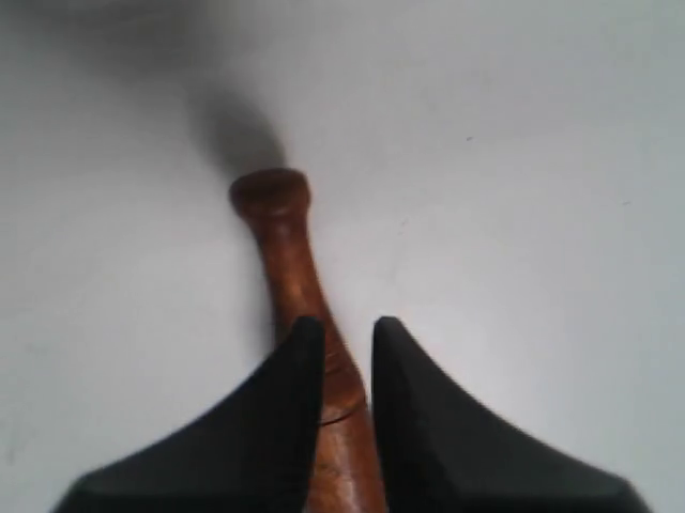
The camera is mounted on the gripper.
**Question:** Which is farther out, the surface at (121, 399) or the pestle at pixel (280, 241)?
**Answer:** It's the surface at (121, 399).

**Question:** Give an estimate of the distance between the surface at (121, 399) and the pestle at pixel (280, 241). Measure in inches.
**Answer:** Roughly 3.3 in.

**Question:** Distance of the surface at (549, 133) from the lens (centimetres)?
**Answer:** Estimated at 18.5 cm.

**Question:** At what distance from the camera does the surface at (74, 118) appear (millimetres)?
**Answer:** It's roughly 155 mm from the lens.

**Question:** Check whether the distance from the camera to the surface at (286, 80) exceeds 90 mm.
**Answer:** Yes.

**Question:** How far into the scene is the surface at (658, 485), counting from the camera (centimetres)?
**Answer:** Roughly 24.3 cm.

